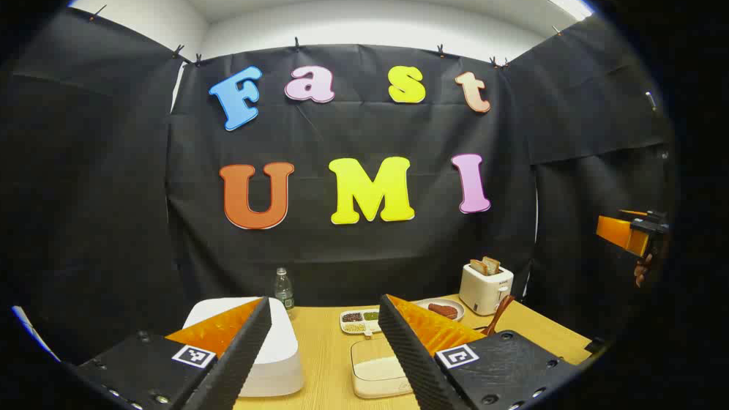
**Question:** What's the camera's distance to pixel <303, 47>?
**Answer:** 86.6 cm

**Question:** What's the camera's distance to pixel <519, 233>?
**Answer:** 85.0 cm

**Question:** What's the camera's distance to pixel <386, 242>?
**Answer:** 90.3 cm

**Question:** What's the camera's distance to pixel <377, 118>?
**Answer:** 91.6 cm

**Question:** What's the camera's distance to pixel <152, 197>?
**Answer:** 62.4 cm

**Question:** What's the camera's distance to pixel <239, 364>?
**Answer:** 7.0 cm

